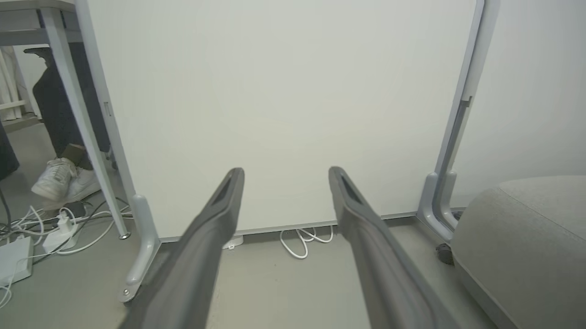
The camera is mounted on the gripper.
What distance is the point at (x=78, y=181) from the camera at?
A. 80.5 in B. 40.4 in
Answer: B.
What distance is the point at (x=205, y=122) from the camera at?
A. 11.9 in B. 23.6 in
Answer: B.
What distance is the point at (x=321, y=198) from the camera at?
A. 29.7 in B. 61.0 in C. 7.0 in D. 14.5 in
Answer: A.
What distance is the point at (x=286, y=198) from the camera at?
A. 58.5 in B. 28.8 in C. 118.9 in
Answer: B.
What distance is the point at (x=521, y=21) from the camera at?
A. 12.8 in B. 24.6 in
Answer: B.
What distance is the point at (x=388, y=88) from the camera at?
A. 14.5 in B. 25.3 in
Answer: B.
